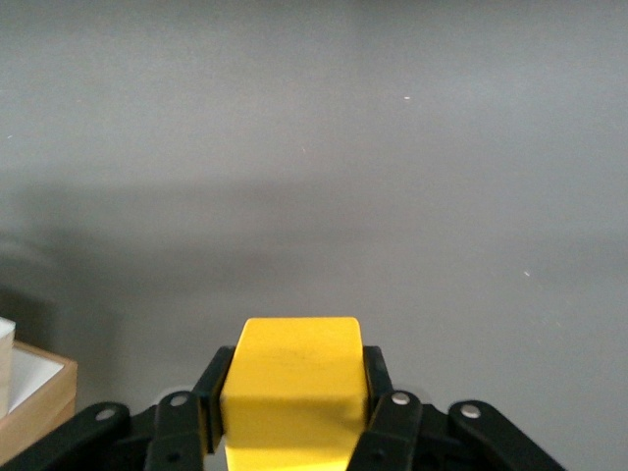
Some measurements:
Q: Tell me which of the wooden drawer at pixel (33, 389) and the point at (66, 103) sits nearer to the lens.
A: the point at (66, 103)
Q: Compare the point at (417, 98) with the point at (438, 443): which one is closer to the camera?
A: the point at (438, 443)
Q: How far is it from the point at (73, 348) over to the wooden drawer at pixel (33, 389)? Round it.
A: 7 cm
Q: What's the z-distance of the point at (73, 348) from the camera? Round it.
A: 62 cm
Q: depth from camera for the point at (389, 110)
Round it.
A: 42 cm
